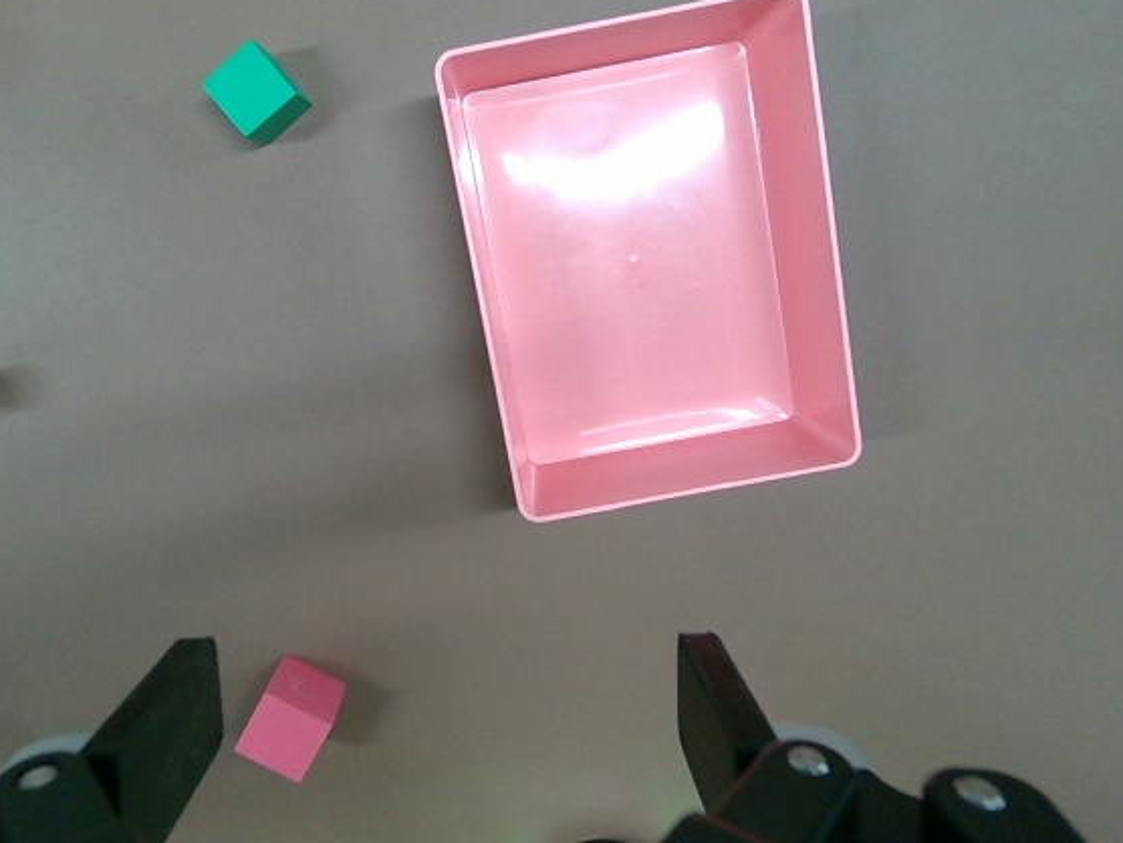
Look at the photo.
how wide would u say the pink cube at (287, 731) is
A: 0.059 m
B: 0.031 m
A
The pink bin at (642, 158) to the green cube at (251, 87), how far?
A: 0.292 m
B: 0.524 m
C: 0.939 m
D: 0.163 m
A
